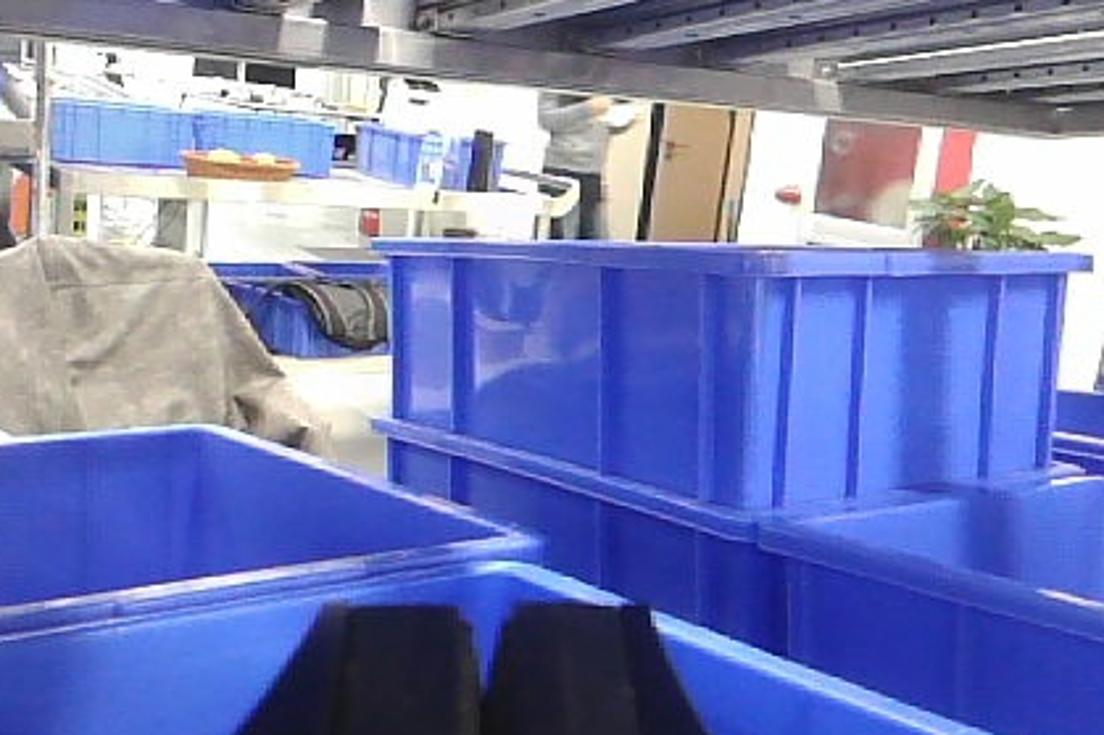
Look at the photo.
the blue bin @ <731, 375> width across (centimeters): 15
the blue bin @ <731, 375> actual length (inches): 19
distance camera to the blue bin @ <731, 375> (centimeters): 77
